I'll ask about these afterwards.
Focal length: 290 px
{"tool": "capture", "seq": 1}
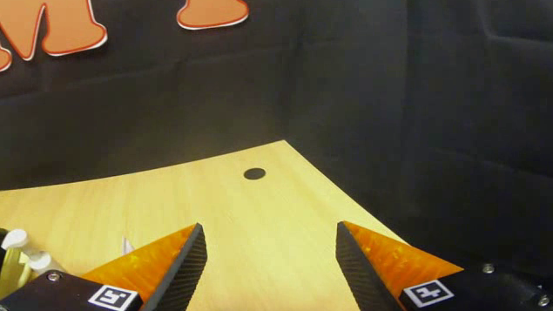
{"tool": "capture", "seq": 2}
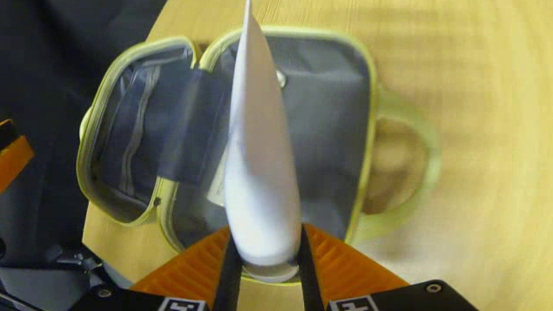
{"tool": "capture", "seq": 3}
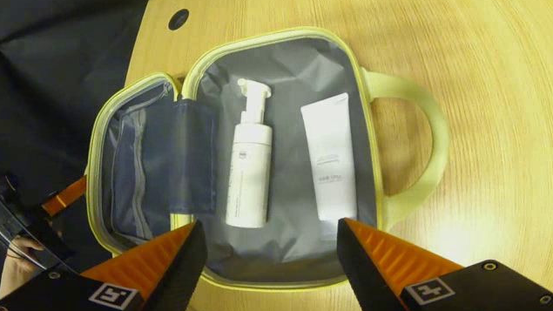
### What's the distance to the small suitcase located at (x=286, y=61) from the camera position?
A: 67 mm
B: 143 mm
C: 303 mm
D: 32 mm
C

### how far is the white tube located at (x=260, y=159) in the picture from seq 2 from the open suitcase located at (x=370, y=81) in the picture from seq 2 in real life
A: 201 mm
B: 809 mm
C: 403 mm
A

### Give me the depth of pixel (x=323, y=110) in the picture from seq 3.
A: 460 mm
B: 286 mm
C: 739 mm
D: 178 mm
B

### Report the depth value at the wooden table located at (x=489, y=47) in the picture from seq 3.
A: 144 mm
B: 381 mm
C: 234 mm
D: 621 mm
C

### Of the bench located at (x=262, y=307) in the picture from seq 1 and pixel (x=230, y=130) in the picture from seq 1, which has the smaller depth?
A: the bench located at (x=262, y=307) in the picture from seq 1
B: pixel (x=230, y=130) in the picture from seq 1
A

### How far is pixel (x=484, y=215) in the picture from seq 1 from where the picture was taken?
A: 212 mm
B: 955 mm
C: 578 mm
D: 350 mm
C

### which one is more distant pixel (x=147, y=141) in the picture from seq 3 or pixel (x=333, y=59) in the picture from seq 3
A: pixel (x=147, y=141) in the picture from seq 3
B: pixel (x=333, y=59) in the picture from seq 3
A

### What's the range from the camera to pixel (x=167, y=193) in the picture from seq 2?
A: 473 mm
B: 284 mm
B

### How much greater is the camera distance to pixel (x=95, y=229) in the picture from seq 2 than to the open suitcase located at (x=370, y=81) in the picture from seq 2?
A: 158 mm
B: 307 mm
A

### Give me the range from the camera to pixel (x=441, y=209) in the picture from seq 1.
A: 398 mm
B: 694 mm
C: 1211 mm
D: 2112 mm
B

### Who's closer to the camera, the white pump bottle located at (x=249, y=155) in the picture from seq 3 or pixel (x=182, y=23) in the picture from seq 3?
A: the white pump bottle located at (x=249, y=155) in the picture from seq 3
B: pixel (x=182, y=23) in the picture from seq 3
A

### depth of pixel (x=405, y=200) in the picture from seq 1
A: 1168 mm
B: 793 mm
B

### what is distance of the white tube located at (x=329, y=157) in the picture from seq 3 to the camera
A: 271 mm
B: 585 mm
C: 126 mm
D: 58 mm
A

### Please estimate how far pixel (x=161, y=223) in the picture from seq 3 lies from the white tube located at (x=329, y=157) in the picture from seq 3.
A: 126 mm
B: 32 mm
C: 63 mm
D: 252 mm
D

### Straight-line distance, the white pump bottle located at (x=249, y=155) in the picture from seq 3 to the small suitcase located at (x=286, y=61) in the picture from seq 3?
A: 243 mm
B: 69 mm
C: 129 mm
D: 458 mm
C

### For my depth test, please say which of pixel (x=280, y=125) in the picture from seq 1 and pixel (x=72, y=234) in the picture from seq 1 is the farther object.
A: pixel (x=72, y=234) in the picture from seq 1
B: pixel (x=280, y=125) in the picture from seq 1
B

